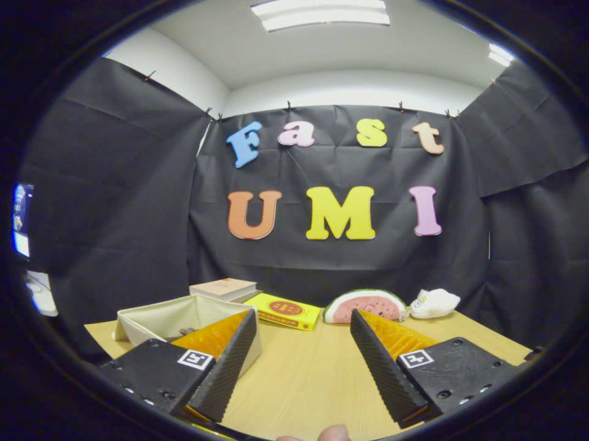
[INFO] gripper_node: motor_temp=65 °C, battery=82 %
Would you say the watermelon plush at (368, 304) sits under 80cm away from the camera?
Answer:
Yes
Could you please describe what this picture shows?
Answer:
A fisheye view shows a two-jawed gripper over a wooden table with a bin, a yellow box and a few other items, in front of black curtains with colourful letters on them.
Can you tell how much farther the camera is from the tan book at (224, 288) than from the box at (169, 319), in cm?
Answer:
40.6
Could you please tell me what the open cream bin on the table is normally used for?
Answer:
Holding or storing small items
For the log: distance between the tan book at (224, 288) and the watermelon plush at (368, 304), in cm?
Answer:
57.7
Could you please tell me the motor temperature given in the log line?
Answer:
65 °C
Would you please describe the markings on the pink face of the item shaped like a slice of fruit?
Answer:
It has small dark marks that look like seeds.
